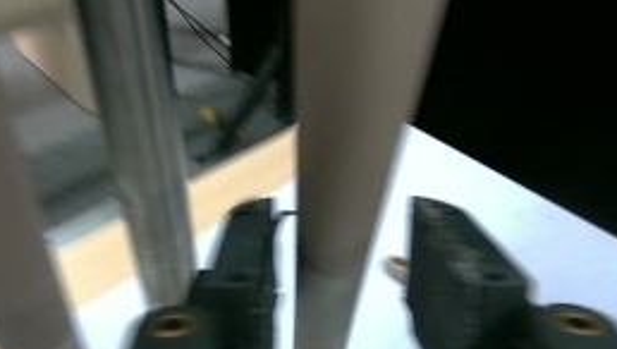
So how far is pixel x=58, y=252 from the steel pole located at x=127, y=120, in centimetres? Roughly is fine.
Approximately 41 centimetres
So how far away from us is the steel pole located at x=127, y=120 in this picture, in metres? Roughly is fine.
Approximately 0.11 metres
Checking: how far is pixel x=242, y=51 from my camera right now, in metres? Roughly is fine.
Approximately 1.60 metres
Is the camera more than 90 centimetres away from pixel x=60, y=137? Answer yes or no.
Yes
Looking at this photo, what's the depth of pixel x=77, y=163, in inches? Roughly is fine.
Approximately 60 inches
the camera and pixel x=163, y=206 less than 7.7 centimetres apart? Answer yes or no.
No
